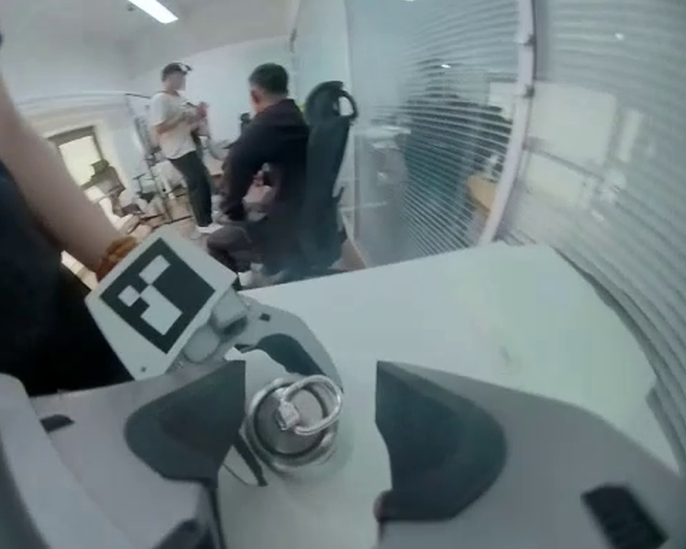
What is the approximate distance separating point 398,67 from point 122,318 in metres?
1.019

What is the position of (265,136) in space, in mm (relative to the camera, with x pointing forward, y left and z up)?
(634, 261, 488)

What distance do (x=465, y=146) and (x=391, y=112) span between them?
1.466ft

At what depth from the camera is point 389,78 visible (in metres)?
0.687

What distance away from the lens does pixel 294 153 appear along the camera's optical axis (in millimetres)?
694

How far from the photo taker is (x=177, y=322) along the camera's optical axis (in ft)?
0.331

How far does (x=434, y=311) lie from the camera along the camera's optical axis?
1.063 feet

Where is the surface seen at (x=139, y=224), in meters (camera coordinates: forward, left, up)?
(2.215, 2.924, 0.684)

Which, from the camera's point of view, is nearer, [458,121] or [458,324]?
[458,324]

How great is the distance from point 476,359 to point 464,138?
55.5 centimetres

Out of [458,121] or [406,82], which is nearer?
[458,121]

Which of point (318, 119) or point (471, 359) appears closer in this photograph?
point (471, 359)

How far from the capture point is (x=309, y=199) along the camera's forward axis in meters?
0.797

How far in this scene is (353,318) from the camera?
1.062 ft

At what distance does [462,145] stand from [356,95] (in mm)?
872

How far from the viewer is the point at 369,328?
310 millimetres

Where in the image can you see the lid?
(292, 422)

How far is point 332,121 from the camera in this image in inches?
25.75
